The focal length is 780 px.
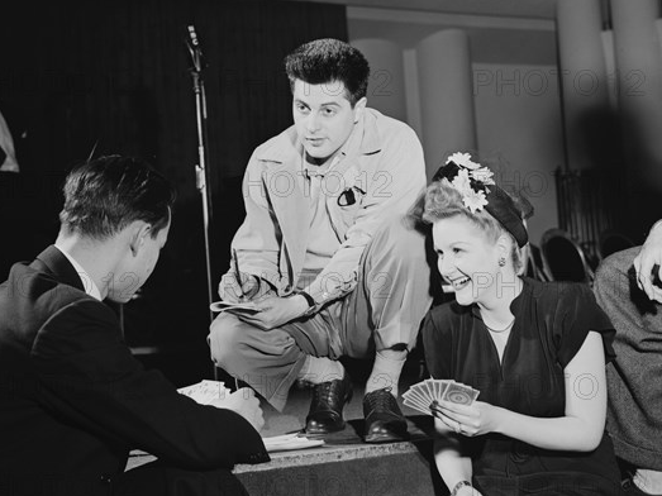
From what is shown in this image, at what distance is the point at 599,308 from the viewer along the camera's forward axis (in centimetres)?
186

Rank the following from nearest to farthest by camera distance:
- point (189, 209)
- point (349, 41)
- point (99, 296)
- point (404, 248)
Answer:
point (99, 296) → point (404, 248) → point (189, 209) → point (349, 41)

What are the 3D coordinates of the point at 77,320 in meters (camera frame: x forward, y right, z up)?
(1.46, -0.47, -0.13)

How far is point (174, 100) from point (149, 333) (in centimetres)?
233

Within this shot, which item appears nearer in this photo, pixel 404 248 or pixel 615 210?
pixel 404 248

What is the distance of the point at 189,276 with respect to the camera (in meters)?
5.02

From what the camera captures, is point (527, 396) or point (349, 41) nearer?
point (527, 396)

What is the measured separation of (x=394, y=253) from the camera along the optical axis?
7.78 feet

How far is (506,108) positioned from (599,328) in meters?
7.43

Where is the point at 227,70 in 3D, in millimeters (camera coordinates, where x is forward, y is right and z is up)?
(6345, -840, 1440)

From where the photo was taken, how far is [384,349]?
7.80ft

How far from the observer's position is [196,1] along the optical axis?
6.37 meters

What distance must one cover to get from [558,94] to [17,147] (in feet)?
20.6

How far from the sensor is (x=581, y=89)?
321 inches

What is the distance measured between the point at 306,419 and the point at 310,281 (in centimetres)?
44

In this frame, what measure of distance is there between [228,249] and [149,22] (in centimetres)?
443

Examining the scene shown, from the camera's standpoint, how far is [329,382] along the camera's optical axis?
2412mm

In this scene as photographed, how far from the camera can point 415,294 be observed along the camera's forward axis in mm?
2372

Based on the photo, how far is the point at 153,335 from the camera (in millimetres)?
4953

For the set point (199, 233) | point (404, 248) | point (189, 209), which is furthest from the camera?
point (189, 209)

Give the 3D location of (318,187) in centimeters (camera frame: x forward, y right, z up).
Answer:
(253, -4, 19)

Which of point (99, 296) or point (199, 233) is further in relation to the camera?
point (199, 233)

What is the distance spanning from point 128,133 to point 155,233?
487cm
